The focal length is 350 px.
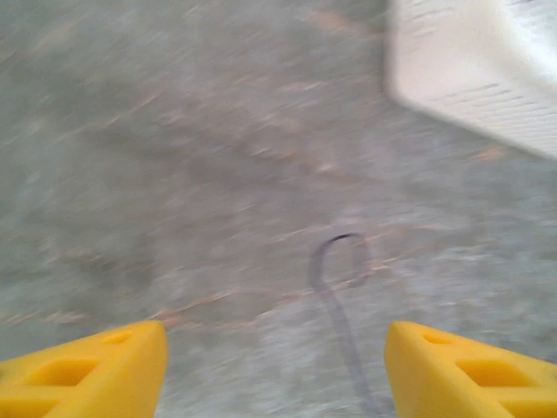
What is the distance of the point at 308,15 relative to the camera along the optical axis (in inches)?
9.01

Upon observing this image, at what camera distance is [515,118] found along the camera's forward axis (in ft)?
0.74

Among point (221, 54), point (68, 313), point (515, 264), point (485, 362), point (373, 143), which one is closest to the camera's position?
point (485, 362)

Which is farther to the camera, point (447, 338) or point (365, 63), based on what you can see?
point (365, 63)

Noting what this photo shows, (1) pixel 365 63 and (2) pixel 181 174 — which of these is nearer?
(2) pixel 181 174

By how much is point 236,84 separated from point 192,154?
1.97 inches

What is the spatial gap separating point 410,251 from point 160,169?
0.541ft

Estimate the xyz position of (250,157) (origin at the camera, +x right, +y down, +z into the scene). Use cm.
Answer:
(-1.6, -2.9, 19.7)

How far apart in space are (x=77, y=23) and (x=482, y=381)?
8.40 inches

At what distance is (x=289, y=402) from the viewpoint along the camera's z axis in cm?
18.5

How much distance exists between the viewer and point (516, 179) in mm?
290

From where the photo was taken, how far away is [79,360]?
71mm

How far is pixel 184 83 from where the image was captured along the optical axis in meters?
0.19

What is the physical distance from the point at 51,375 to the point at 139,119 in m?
0.13

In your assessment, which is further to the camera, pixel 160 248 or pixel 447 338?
pixel 160 248

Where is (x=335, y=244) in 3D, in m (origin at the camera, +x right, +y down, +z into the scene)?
(0.034, 0.021, 0.211)

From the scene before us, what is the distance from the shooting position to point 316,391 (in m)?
0.19

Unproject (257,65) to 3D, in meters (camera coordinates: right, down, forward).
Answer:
(-0.013, -0.085, 0.207)

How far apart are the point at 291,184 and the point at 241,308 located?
0.243 feet

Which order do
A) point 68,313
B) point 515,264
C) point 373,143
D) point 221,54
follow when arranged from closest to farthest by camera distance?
point 68,313 → point 221,54 → point 373,143 → point 515,264

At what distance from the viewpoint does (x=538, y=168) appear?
0.30 meters

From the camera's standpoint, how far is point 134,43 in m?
0.18

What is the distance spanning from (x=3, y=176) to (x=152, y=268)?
75 mm
